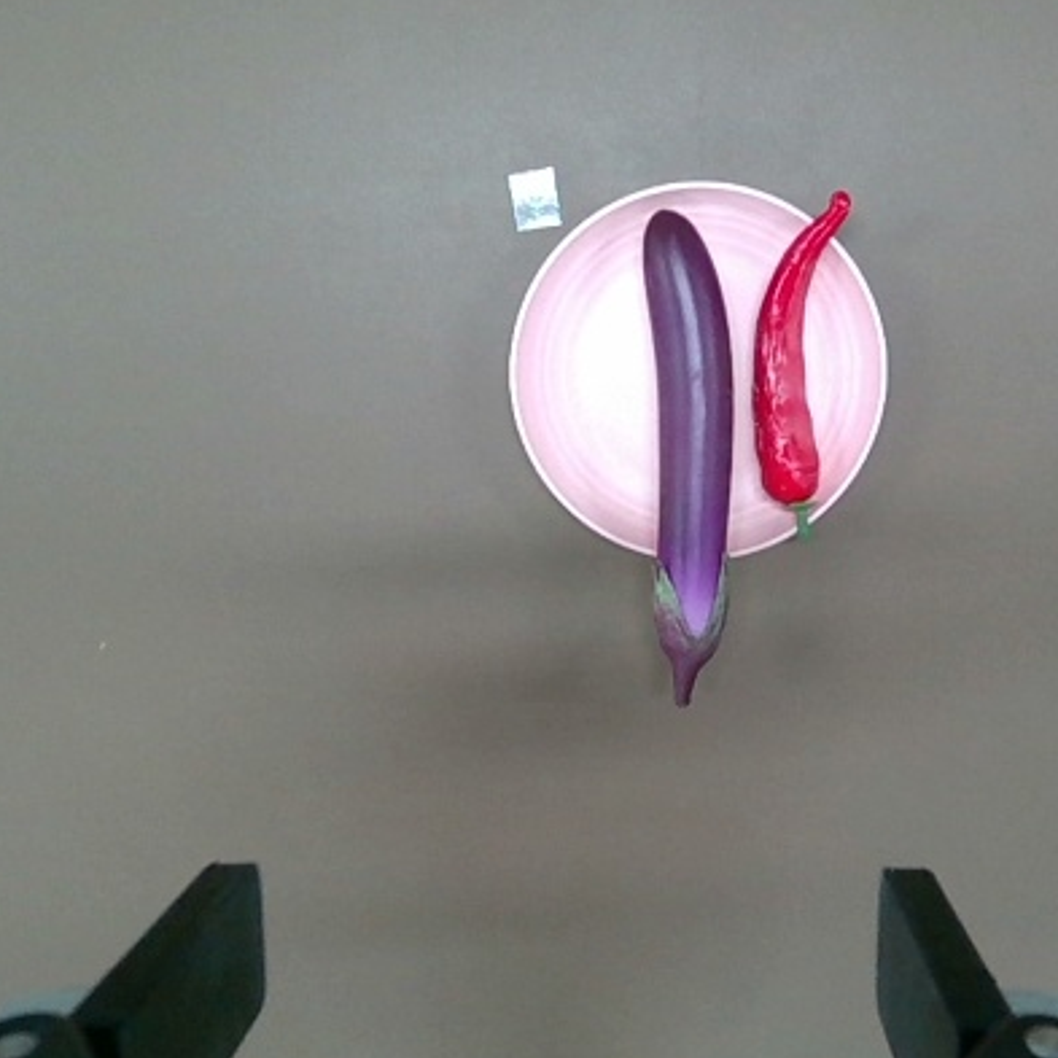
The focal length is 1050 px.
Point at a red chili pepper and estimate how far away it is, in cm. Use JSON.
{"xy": [784, 437], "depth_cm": 54.3}
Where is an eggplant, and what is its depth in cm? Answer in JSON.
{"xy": [682, 289], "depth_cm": 51.9}
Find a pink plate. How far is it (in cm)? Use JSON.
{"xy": [582, 375], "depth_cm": 56.2}
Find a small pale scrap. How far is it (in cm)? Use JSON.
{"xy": [534, 187], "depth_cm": 55.4}
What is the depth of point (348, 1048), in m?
0.636
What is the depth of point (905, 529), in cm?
58.9
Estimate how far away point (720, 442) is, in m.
0.528
